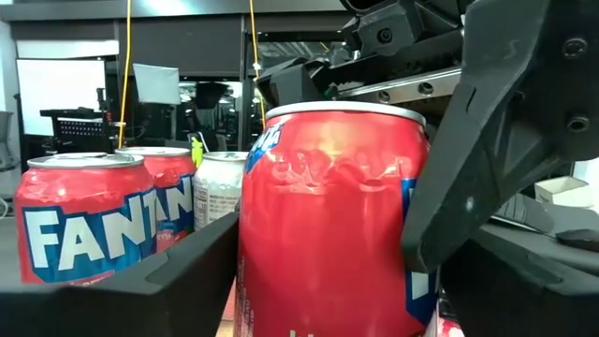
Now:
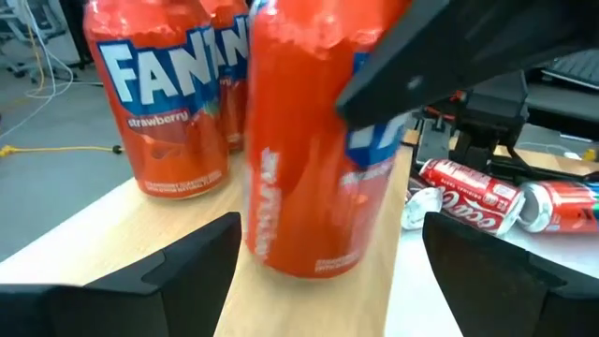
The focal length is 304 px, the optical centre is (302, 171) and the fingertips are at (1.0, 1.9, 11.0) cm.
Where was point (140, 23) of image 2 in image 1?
[77, 191]
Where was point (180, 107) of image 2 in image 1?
[103, 271]
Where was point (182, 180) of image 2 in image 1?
out of view
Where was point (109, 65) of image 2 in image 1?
[30, 230]
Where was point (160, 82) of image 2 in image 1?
[85, 246]
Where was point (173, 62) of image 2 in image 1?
[105, 225]
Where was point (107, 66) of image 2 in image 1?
[27, 232]
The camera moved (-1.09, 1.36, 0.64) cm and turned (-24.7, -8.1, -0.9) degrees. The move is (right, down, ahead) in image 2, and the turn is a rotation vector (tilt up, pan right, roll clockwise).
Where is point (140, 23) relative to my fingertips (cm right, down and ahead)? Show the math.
Match in image 1: (77, 191)
Lens distortion: small
Without the rotation = (77, 191) rotated by (24.7, 8.1, 0.9) degrees = (126, 56)
Disparity in y = 56 - 23 = 33 px
Pixels from centre = 56 - 171 = -115 px
Depth = (focal length * move down - pixels from centre * move ahead) / disparity = (304 * 1.36 - (-115) * 0.64) / 33 = (413.44 - (-73.6)) / 33 = 487.04 / 33 = 14.8 cm
Right of the camera = (x - centre x) * depth / focal length = (140 - 302) * 14.8 / 304 = -7.9 cm
Down from the camera = (y - centre y) * depth / focal length = (23 - 171) * 14.8 / 304 = -7.2 cm
From the fingertips = (right, down, depth) - fingertips = (-7.9, -7.2, 14.8) - (1.0, 1.9, 11.0) = (-8.9, -9.1, 3.8) cm
Between the fingers? no
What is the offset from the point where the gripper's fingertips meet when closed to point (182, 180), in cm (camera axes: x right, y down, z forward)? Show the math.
Match in image 1: out of view, so can't triangulate
Depth by eye ≈ 19.0 cm
Right of the camera = (x - centre x) * depth / focal length = (182 - 302) * 19.0 / 304 = -7.5 cm
Down from the camera = (y - centre y) * depth / focal length = (180 - 171) * 19.0 / 304 = 0.6 cm
From the fingertips = (right, down, depth) - fingertips = (-7.5, 0.6, 19.0) - (1.0, 1.9, 11.0) = (-8.5, -1.3, 8.0) cm
Between the fingers? no
